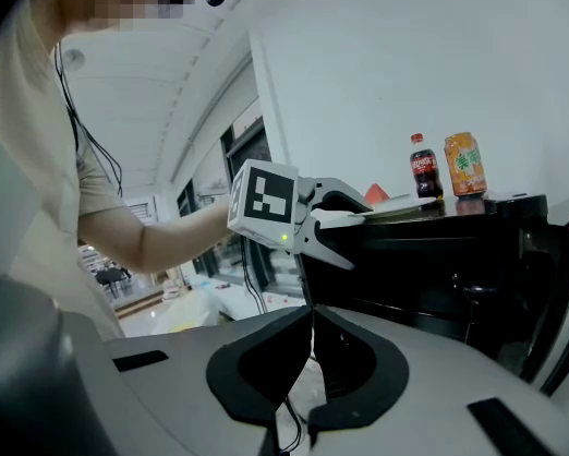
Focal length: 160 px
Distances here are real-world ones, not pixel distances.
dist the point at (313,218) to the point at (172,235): 9.2 inches
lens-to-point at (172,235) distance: 10.3 inches
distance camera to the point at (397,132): 16.8 inches
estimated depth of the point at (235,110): 52.4 inches
